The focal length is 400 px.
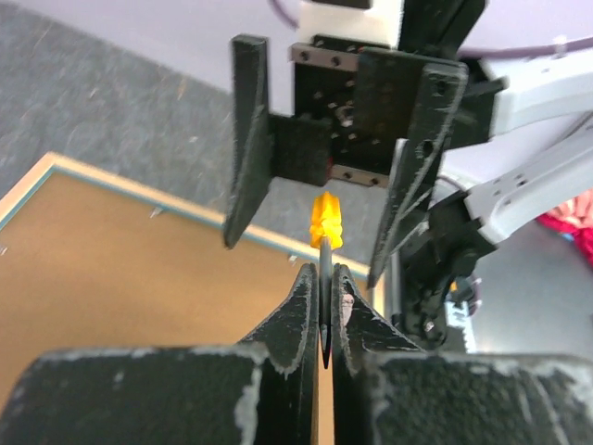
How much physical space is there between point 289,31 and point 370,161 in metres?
0.46

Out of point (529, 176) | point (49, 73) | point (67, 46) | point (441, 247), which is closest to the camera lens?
point (529, 176)

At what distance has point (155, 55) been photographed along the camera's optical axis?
0.70 m

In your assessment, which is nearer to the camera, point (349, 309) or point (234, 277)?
point (349, 309)

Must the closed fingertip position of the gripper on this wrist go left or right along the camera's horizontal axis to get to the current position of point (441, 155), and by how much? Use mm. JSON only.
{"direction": "right", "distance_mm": 76}

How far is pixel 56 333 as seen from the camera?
14.70 inches

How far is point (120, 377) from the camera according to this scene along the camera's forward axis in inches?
1.34

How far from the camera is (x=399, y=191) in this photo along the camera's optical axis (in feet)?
0.71

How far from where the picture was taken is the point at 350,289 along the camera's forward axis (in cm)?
11.3

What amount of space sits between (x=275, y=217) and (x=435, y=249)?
0.725 ft

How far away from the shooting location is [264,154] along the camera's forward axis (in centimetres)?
26.3

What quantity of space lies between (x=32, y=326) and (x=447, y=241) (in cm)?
43.6

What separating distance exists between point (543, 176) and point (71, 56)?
0.66 m

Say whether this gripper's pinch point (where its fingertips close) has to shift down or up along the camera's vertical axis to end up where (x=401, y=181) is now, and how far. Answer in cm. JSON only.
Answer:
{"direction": "up", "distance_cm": 4.2}

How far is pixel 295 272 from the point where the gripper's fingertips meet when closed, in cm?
36.1

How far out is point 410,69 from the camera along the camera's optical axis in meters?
0.22

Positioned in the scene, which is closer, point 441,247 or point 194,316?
point 194,316

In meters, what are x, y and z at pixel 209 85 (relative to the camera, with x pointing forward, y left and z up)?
(0.697, 0.146, 0.233)

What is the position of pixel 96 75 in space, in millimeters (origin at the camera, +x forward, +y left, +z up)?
(613, 292, 216)

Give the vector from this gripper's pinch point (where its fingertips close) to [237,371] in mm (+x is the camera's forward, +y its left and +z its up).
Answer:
(-115, 16, 7)

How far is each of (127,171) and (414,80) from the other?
0.41 metres

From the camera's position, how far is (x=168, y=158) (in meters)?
0.56

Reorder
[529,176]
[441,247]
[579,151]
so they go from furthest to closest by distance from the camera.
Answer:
[441,247] > [529,176] > [579,151]

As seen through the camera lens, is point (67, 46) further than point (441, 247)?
Yes

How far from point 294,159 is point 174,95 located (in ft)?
1.45

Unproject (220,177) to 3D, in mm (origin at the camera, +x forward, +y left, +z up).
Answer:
(574, 104, 63)

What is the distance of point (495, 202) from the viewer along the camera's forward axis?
443 mm
